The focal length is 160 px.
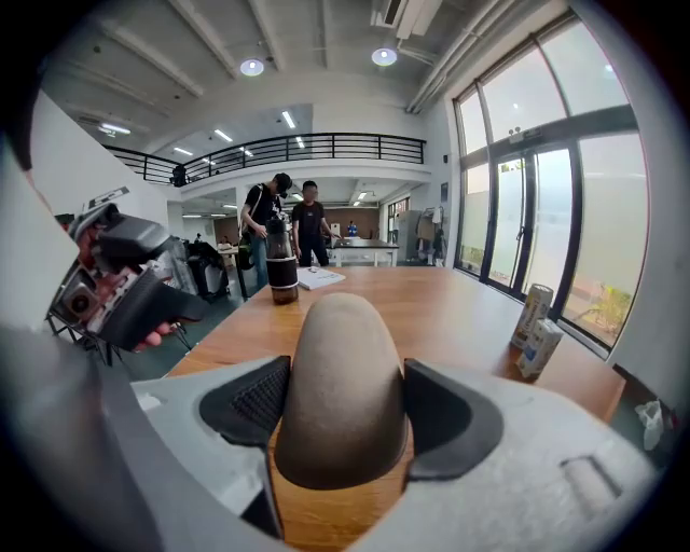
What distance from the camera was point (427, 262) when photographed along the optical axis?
12.249 feet

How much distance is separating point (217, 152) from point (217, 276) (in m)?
4.122

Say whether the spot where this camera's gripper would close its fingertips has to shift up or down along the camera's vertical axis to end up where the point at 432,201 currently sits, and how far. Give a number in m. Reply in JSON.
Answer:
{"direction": "up", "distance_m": 2.021}

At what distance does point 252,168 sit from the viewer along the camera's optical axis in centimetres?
336.4

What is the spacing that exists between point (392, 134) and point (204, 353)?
5401mm

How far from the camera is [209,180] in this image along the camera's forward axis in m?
3.339

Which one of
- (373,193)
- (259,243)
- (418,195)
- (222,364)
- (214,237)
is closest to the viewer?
(222,364)

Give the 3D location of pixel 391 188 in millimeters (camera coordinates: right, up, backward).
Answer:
(1599, 3185, -5321)

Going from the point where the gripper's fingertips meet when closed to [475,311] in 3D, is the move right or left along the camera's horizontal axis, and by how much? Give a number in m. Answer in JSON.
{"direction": "right", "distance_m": 0.394}

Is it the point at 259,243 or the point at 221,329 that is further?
the point at 259,243

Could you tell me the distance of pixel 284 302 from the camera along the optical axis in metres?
0.465

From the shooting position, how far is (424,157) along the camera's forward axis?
12.115ft

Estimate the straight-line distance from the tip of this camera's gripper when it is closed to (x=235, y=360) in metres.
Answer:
0.262

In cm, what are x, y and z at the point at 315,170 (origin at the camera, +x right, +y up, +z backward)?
(-77.4, 256.4, -350.0)

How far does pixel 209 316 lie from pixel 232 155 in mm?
4487

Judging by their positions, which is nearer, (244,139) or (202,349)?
(202,349)

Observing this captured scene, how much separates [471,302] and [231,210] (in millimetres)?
8234

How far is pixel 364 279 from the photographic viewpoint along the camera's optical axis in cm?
69.0

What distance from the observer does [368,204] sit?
5837 millimetres

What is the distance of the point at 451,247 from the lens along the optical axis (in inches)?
130.19

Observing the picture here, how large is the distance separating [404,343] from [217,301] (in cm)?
305.4

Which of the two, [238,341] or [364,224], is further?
[364,224]

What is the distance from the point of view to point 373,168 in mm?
3535

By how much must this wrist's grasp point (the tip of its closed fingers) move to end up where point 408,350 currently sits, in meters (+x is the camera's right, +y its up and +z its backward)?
(0.124, -0.090, -0.180)

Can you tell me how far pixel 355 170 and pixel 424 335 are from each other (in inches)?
165.09

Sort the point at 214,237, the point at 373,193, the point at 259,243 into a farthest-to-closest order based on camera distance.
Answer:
the point at 214,237
the point at 373,193
the point at 259,243

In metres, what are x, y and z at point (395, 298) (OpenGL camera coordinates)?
(0.156, -0.070, -0.517)
